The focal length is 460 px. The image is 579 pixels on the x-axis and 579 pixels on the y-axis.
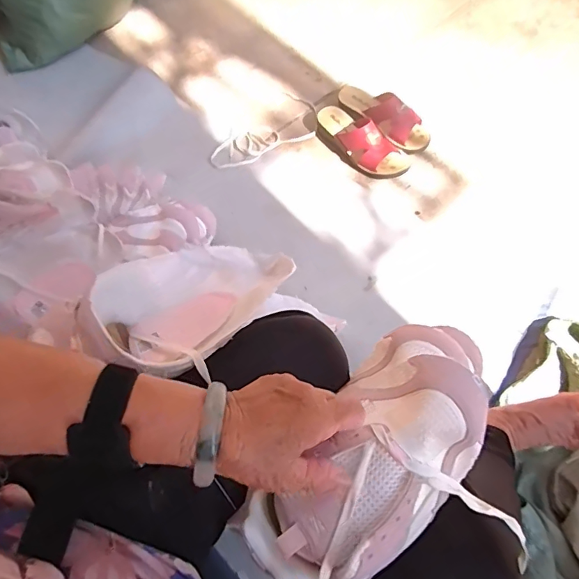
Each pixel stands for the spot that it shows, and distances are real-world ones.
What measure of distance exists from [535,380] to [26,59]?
131.7 centimetres

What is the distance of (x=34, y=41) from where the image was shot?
1.101 metres

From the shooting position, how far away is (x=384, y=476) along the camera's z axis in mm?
350

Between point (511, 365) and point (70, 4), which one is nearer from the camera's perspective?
point (511, 365)

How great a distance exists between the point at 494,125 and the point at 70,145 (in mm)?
908

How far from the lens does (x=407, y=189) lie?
0.948 metres

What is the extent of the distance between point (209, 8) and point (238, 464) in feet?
3.726

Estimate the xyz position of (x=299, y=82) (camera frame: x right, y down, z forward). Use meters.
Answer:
(0.022, -0.479, 1.069)

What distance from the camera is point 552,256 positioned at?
87.2cm

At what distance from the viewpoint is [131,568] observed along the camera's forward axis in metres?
0.319

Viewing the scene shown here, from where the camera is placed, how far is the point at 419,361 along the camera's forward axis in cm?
38.3

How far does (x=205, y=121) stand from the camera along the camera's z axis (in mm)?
1009

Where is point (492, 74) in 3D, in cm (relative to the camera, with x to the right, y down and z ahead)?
(44.6, -47.2, 102.5)

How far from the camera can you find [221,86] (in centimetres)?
107.2

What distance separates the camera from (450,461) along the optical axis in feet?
1.207

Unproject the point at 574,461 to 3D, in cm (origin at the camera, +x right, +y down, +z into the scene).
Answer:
(42.9, 25.9, 70.9)

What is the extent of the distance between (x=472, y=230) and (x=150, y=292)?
0.672 meters

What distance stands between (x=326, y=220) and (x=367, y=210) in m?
0.085

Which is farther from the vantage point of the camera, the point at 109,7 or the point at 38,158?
the point at 109,7

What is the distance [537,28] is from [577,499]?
109.7 centimetres

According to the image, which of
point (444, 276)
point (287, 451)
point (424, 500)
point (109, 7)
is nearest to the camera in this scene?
point (287, 451)

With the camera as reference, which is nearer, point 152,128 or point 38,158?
point 38,158

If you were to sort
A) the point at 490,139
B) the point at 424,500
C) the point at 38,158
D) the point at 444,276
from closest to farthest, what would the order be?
the point at 424,500 → the point at 38,158 → the point at 444,276 → the point at 490,139
